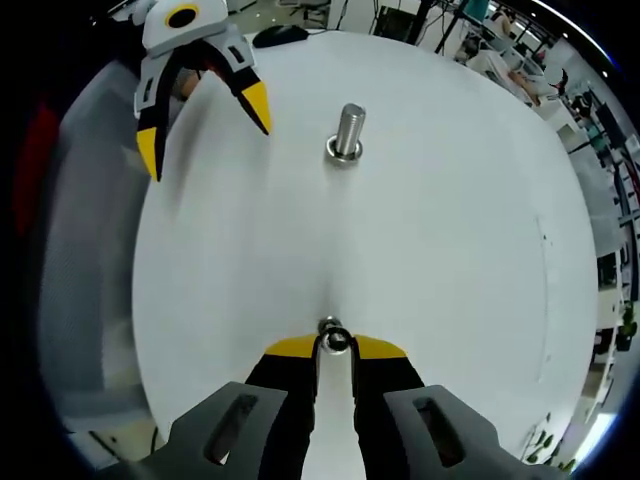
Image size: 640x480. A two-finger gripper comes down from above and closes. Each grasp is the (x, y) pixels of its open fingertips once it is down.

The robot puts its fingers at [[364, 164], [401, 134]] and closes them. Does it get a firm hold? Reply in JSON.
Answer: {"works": false, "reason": "misses"}

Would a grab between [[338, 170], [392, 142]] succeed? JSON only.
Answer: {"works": false, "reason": "misses"}

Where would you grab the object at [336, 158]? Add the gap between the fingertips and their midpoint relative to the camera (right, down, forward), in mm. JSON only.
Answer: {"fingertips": [[328, 133], [366, 137]], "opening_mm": 34, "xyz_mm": [18, -96, 168]}

